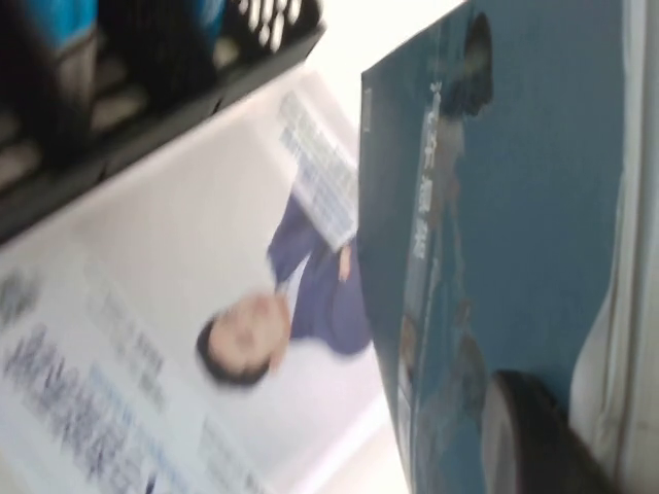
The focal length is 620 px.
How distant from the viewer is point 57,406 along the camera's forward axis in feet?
1.13

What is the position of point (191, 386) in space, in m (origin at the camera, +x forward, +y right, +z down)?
(0.373, -0.081, 0.079)

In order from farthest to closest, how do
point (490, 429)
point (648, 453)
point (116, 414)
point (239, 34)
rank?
point (239, 34) > point (116, 414) > point (490, 429) > point (648, 453)

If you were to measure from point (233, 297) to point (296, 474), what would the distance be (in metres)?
0.12

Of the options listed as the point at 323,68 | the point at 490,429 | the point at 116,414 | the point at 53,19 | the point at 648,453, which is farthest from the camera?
the point at 323,68

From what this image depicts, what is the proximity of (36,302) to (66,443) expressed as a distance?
8.0 cm

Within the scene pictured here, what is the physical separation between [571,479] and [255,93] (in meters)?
0.39

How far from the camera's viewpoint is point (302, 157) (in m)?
0.44

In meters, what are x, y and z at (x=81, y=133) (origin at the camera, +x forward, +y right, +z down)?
(0.347, -0.135, -0.068)

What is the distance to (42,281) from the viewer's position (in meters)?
0.35

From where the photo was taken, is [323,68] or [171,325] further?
[323,68]

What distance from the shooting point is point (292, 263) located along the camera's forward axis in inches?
16.48

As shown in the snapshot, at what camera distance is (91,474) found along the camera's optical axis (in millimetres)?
343

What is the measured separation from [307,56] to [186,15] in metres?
0.10

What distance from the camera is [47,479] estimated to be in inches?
13.16

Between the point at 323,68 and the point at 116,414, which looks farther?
the point at 323,68

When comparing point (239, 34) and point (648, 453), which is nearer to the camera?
point (648, 453)

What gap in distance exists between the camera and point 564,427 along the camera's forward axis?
0.287ft

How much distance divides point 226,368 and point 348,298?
9.8 centimetres

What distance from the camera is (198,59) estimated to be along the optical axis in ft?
1.25

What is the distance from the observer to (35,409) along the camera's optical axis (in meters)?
0.34

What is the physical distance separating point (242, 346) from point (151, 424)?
6.9 centimetres

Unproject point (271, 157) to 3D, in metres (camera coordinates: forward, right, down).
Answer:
(0.432, -0.038, -0.068)
